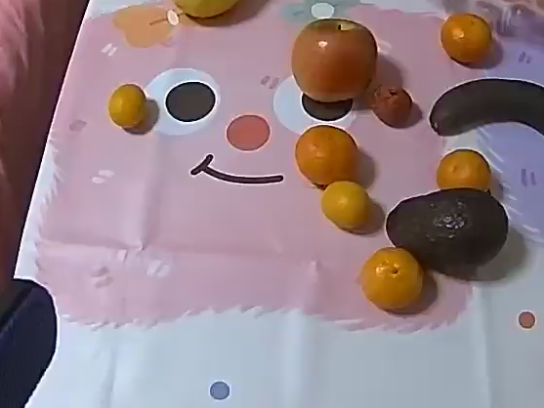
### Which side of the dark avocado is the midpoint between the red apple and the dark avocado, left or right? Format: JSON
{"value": "left"}

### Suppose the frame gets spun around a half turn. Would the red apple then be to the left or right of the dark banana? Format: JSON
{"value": "right"}

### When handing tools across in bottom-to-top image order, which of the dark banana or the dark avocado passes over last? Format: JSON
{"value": "the dark banana"}

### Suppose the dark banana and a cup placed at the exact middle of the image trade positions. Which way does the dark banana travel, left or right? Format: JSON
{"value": "left"}

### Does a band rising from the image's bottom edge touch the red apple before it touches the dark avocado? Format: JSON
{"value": "no"}

